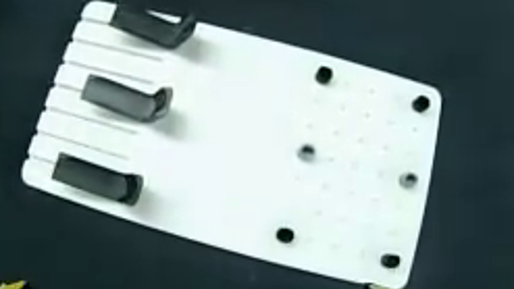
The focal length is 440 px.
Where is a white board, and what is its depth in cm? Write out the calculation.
Pixel: (223, 163)
Opposite edges: (210, 244), (263, 41)
Span in the image = √((263 - 210)² + (244 - 41)²) = 210 px
True span ≈ 15.7 cm
Distance from the camera = focal length × true span / span in the image = 440 × 15.7 / 210 = 32.9 cm
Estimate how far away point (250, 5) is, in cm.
34.9
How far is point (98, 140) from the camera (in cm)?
32.1
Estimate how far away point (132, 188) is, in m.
0.279
